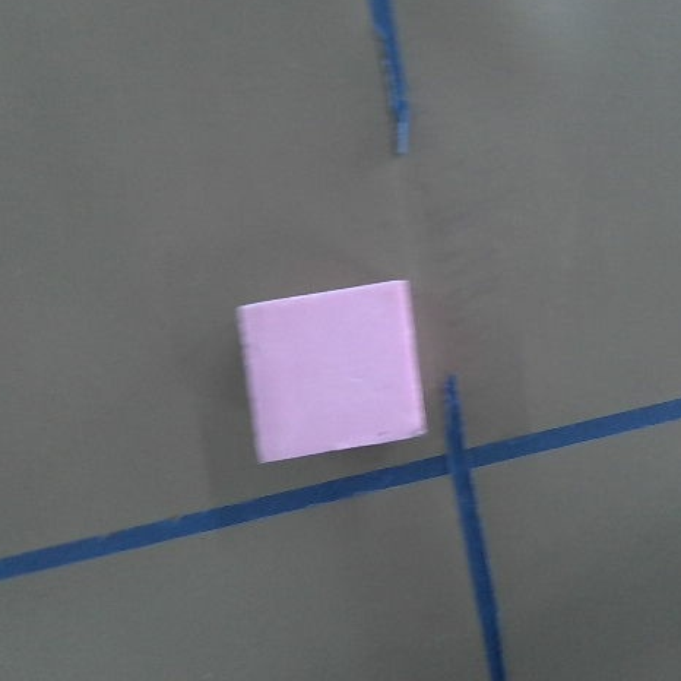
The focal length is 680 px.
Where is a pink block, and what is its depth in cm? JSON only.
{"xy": [331, 355], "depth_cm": 25.2}
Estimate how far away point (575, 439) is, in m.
0.315
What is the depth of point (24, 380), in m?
0.299
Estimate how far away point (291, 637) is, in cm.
31.2
